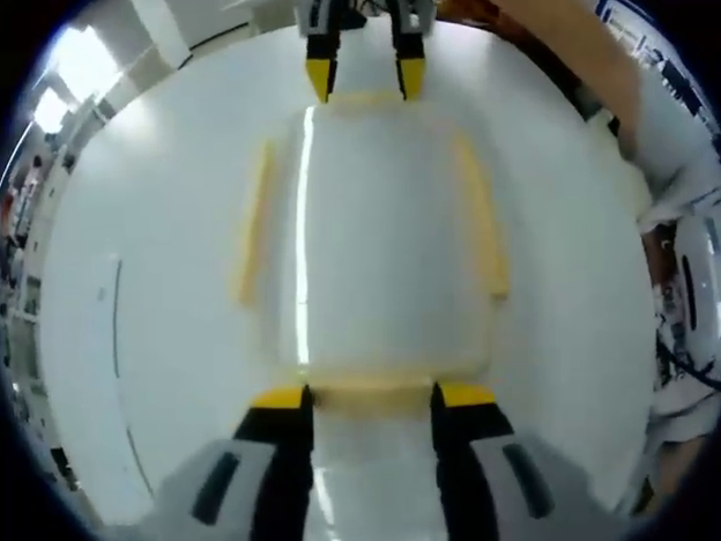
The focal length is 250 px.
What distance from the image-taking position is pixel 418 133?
166 mm

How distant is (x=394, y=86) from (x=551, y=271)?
0.214 m

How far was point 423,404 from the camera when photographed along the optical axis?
118mm

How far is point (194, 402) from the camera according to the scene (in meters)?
0.122

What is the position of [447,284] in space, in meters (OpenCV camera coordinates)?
(0.050, 0.008, 0.134)

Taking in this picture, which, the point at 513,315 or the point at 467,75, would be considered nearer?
the point at 513,315

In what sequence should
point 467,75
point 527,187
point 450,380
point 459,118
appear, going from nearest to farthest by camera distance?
point 450,380
point 527,187
point 459,118
point 467,75

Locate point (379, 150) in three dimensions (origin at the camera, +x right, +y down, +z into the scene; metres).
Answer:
(0.013, -0.087, 0.162)

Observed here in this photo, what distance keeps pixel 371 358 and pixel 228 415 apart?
4.05 inches

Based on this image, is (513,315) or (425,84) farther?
(425,84)

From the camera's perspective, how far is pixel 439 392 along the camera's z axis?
9.6cm

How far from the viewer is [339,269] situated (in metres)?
0.141

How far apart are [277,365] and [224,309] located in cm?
5.1

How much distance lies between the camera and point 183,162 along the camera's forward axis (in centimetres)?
17.9

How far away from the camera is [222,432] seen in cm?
11.6

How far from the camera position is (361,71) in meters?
0.197

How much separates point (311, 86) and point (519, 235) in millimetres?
235
